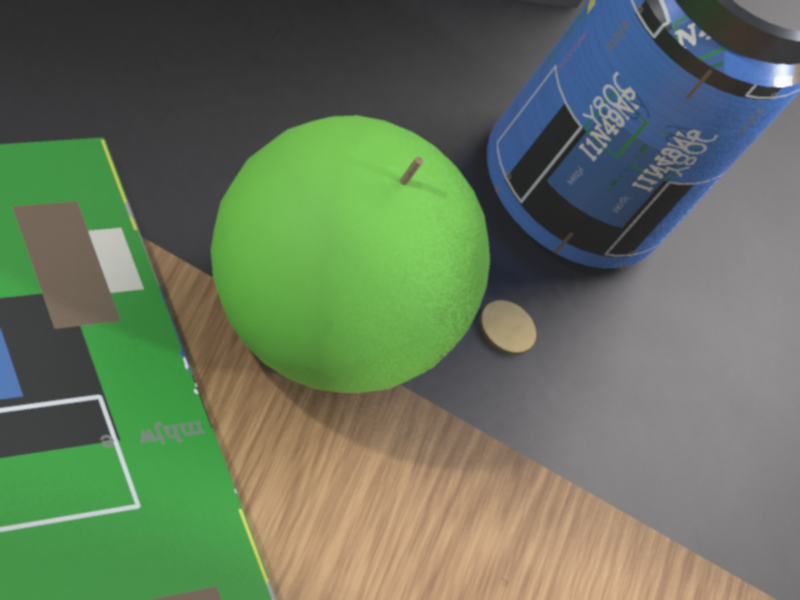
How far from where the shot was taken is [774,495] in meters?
0.680

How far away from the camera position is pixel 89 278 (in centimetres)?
60.1

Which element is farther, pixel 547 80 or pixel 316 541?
pixel 547 80

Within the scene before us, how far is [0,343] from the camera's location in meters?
0.576

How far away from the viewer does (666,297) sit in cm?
70.8

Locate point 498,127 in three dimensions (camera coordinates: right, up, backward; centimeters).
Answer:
(3.2, 5.7, -69.9)

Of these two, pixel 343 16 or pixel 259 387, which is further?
pixel 343 16

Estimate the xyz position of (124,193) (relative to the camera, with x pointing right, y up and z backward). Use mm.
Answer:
(-81, 31, -624)

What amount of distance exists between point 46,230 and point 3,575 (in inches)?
4.33

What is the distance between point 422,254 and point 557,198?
0.107 m

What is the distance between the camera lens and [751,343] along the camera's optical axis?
0.713 meters

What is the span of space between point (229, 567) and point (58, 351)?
76 mm

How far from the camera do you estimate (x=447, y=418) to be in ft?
2.101

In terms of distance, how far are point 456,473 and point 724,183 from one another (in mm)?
180

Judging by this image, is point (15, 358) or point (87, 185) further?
point (87, 185)

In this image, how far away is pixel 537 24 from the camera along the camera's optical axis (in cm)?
75.5

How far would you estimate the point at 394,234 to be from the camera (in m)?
0.574

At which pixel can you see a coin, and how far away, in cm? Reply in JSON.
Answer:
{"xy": [507, 327], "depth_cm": 66.8}
